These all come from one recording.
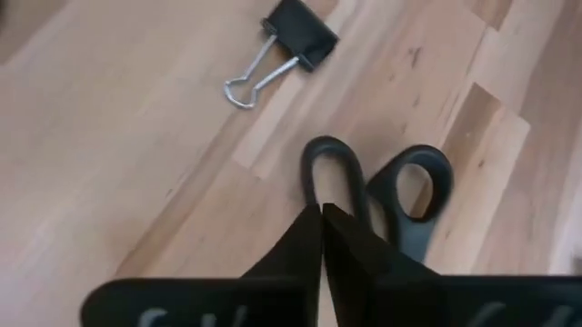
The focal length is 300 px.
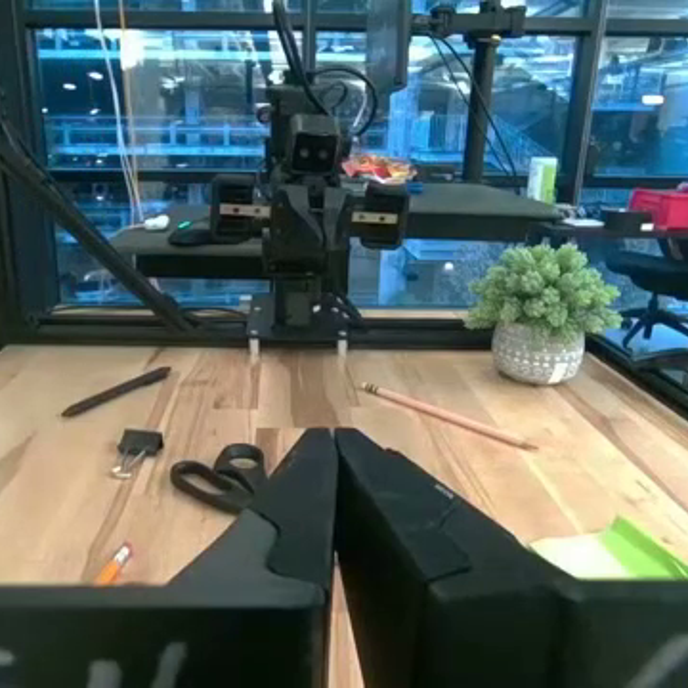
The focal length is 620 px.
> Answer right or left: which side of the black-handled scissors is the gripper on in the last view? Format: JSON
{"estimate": "right"}
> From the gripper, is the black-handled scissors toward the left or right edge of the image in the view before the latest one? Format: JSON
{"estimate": "right"}
